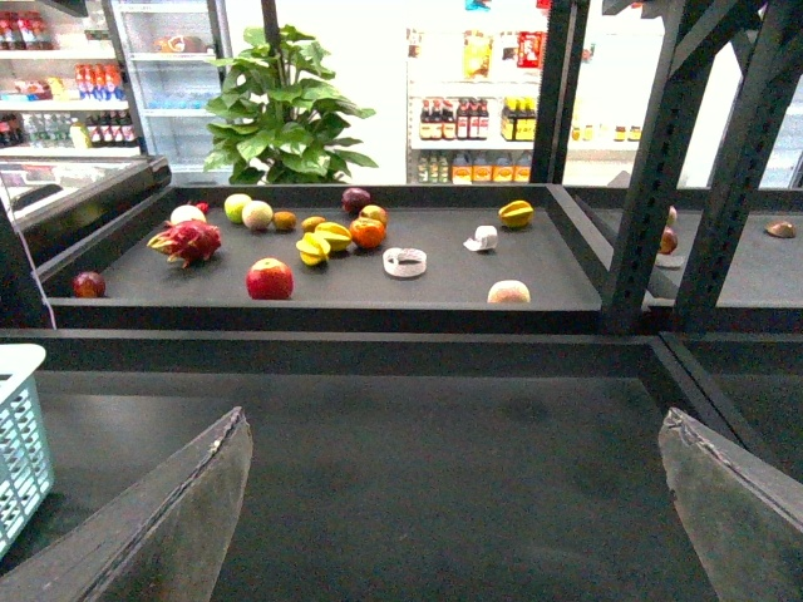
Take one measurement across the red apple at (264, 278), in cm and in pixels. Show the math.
Actual size: about 9.3 cm
Opposite edges: (246, 278), (292, 278)
Size in the image = 292 - 246 = 46 px
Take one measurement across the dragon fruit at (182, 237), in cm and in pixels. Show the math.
Actual size: about 13.9 cm
Opposite edges: (166, 225), (210, 257)
Size in the image = sqrt((210 - 166)^2 + (257 - 225)^2) = 54 px
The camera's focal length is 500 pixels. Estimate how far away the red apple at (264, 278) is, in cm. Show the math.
Distance from the camera = focal length * actual size / size in the image = 500 * 9.3 / 46 = 101.1 cm
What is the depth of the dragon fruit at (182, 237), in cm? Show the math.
Distance from the camera = focal length * actual size / size in the image = 500 * 13.9 / 54 = 128.7 cm
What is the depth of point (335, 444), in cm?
69.1
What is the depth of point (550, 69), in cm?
163.5
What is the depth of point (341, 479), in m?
0.641
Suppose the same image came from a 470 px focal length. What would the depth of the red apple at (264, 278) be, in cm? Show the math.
Distance from the camera = focal length * actual size / size in the image = 470 * 9.3 / 46 = 95.0 cm
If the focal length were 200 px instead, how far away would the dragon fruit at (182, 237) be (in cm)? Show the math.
Distance from the camera = focal length * actual size / size in the image = 200 * 13.9 / 54 = 51.5 cm
